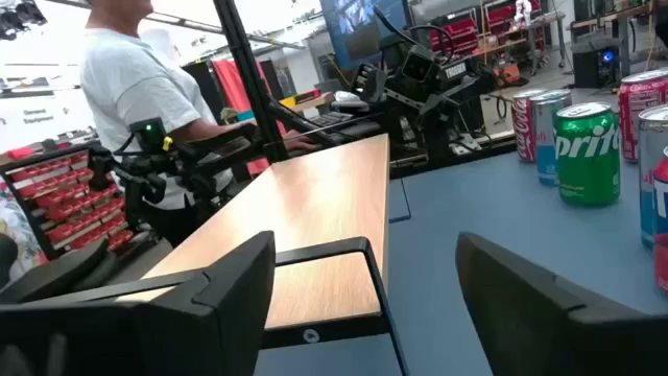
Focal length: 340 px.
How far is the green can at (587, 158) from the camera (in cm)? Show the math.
Actual span ≈ 12.2 cm
Edge pixels: (587, 103), (587, 204)
Apparent span = 204 - 103 = 101 px
Depth = focal length × actual span / apparent span = 340 × 12.2 / 101 = 41.1 cm
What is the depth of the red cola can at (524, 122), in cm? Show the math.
Actual span ≈ 11.9 cm
Edge pixels: (520, 159), (529, 89)
Apparent span = √((529 - 520)² + (159 - 89)²) = 71 px
Depth = focal length × actual span / apparent span = 340 × 11.9 / 71 = 57.0 cm
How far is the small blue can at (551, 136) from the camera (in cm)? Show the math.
Actual span ≈ 13.9 cm
Edge pixels: (551, 91), (551, 186)
Apparent span = 186 - 91 = 95 px
Depth = focal length × actual span / apparent span = 340 × 13.9 / 95 = 49.7 cm
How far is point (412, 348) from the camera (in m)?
0.280
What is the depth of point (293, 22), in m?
4.011
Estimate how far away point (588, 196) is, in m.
0.405
